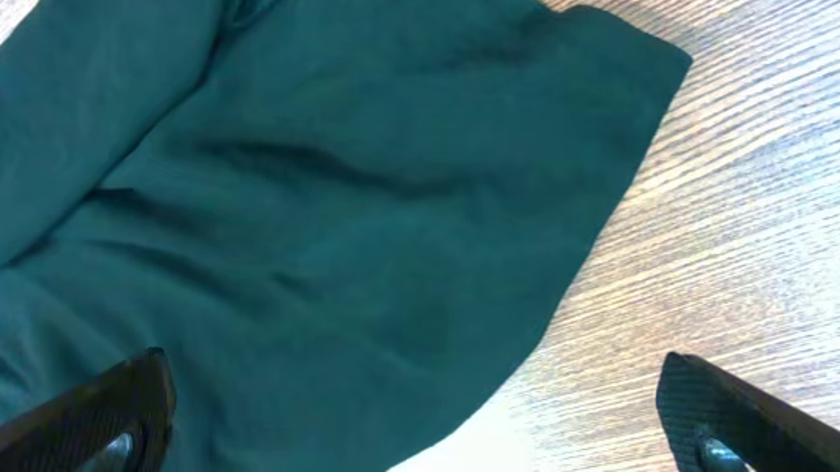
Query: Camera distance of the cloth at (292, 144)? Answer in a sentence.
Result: That's 225mm.
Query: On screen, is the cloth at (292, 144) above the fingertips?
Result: Yes.
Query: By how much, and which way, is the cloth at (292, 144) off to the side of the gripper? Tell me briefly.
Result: Something like 61mm to the left.
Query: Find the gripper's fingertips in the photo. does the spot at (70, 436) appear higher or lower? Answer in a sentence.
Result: The spot at (70, 436) is lower in the photo.
